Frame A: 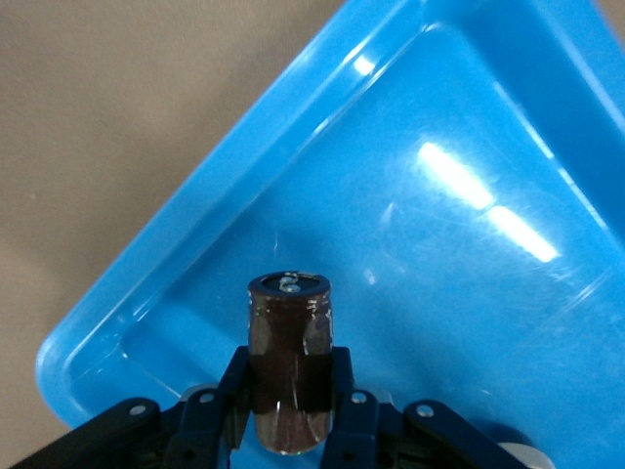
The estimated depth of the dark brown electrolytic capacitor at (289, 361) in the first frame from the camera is 13 cm.
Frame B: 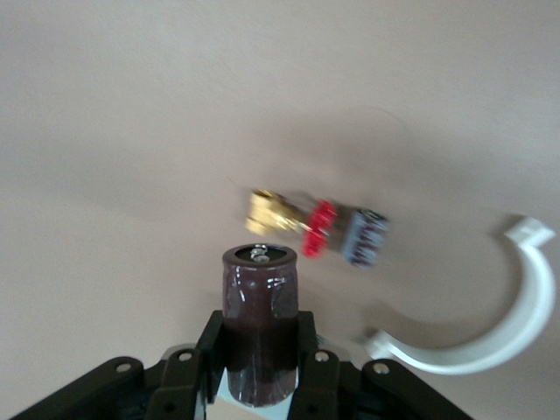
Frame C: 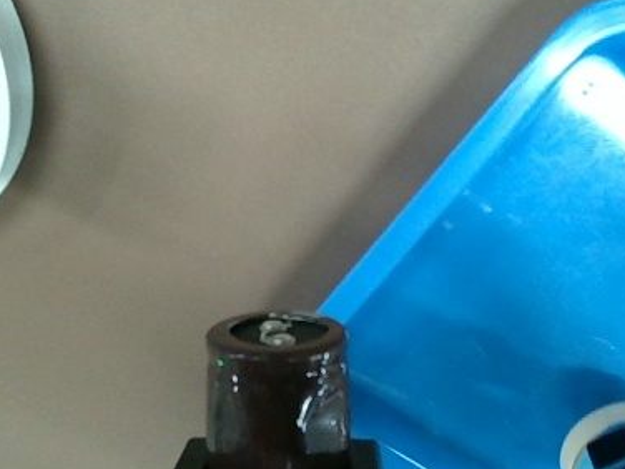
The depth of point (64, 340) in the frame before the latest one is 39 cm.
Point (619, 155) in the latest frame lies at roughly 28 cm from the camera.
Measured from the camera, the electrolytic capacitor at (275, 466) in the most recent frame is 12 cm away.
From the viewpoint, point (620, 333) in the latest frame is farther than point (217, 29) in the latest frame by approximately 5 cm.
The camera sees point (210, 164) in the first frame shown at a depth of 13 cm.
